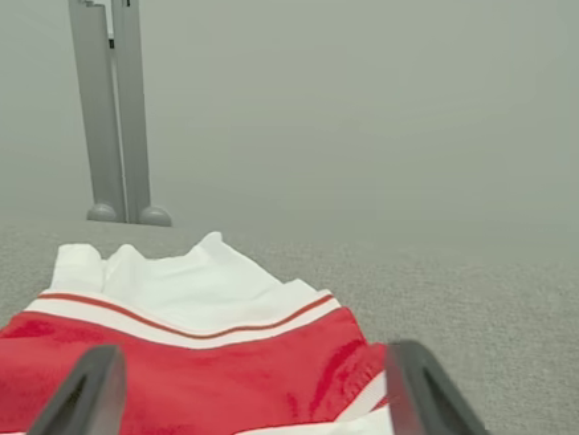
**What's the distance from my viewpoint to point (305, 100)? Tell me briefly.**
I'd say 75.3 centimeters.

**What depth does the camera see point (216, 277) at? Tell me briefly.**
Depth: 36.6 centimeters.

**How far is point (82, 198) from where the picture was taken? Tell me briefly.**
About 81.5 centimeters.

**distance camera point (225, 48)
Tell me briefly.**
Looks like 73.5 centimeters.

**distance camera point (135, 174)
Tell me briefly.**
Maybe 80.1 centimeters.

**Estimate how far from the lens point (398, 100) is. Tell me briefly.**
Looks like 74.7 centimeters.

